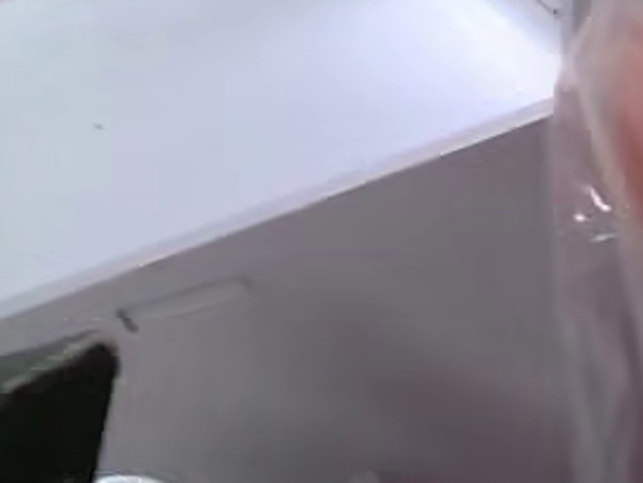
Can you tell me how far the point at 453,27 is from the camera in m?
0.183

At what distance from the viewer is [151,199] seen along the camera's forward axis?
151 millimetres

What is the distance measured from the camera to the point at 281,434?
0.157 meters

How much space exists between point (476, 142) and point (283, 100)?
4.7cm

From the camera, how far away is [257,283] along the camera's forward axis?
0.142m

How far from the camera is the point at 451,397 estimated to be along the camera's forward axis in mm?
161

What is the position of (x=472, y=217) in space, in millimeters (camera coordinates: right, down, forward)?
(24, -4, 144)

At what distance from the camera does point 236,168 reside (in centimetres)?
15.2

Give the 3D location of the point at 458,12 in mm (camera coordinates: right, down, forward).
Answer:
(28, -46, 188)

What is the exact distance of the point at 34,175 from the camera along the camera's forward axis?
0.558 ft

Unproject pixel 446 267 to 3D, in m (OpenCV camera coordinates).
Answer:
(0.020, 0.004, 0.148)

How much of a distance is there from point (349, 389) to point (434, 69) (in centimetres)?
5.9

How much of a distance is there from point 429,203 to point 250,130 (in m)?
0.039

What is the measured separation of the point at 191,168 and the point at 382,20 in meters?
0.061

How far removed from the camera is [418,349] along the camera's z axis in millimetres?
155

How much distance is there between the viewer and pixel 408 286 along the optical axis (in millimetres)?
148
